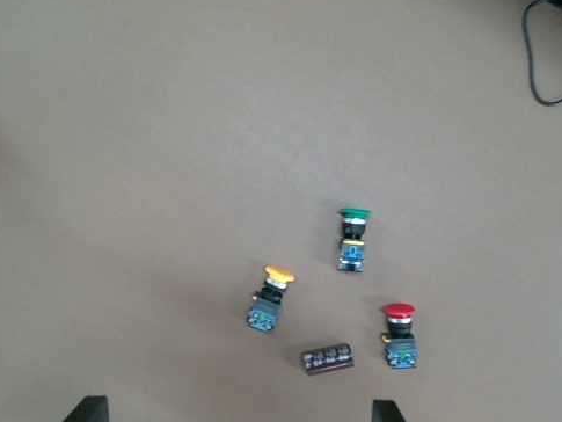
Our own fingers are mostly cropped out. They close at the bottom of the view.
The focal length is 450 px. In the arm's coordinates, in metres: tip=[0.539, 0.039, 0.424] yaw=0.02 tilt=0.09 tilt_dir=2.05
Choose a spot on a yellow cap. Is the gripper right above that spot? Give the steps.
Yellow cap: at (277, 274)
Going straight down, the gripper lands at: (274, 282)
Error right in the picture ≈ 0.004 m
Error up in the picture ≈ 0.011 m
Picture right, in the arm's axes = (cos(yaw), sin(yaw)) = (cos(0.02), sin(0.02)) = (1.000, 0.020)
Picture up, in the arm's axes = (-sin(yaw), cos(yaw)) = (-0.020, 1.000)
Move = error right * picture right + error up * picture up = 0.004 * (1.000, 0.020) + 0.011 * (-0.020, 1.000) = (0.004, 0.011) m
Target = tip + move = (0.539, 0.039) + (0.004, 0.011) = (0.543, 0.050) m
Length of the move = sqrt(0.004^2 + 0.011^2) = 0.012 m
Lined up (within 0.02 m)? 0.012 < 0.02, so yes
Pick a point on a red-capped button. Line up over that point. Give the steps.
Red-capped button: at (393, 310)
Going straight down, the gripper lands at: (274, 282)
Error right in the picture ≈ 0.150 m
Error up in the picture ≈ -0.037 m
Picture right, in the arm's axes = (cos(yaw), sin(yaw)) = (cos(0.02), sin(0.02)) = (1.000, 0.020)
Picture up, in the arm's axes = (-sin(yaw), cos(yaw)) = (-0.020, 1.000)
Move = error right * picture right + error up * picture up = 0.150 * (1.000, 0.020) + (-0.037) * (-0.020, 1.000) = (0.151, -0.034) m
Target = tip + move = (0.539, 0.039) + (0.151, -0.034) = (0.690, 0.005) m
Length of the move = sqrt(0.151^2 + (-0.034)^2) = 0.155 m
Lined up before the move (within 0.02 m)? 0.155 >= 0.02, so no
